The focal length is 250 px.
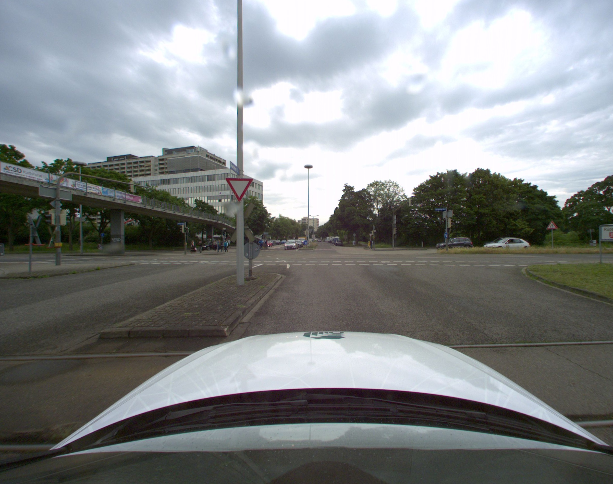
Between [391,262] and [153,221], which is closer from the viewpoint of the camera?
[391,262]

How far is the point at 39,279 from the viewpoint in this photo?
33.0ft

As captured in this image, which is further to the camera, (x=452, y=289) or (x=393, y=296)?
(x=452, y=289)

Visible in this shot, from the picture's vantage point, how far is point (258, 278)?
887cm

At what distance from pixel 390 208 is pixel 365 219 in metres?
5.86

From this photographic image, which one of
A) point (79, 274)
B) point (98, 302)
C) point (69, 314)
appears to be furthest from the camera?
point (79, 274)

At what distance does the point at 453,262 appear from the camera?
12960 mm

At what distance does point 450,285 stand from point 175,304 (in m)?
7.22

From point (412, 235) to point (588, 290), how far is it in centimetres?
4924

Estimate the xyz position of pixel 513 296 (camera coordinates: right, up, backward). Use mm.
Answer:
(5073, -1318, -5798)

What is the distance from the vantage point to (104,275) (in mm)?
10466

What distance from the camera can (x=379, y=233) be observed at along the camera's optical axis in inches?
2333

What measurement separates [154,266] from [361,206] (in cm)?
4743

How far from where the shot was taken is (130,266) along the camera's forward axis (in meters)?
13.9

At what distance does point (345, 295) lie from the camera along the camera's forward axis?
6218 mm

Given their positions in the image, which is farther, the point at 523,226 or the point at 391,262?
the point at 523,226

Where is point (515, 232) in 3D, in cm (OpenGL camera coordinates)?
(3474, 146, -3899)

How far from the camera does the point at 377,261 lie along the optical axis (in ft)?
46.1

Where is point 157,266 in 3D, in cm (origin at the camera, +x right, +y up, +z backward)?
(-761, -125, -1326)

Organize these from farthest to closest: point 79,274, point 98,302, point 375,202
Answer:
point 375,202 → point 79,274 → point 98,302

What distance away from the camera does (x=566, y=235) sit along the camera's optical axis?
6967 centimetres

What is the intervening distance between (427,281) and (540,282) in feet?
11.0

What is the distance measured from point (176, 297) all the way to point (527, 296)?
8816 millimetres
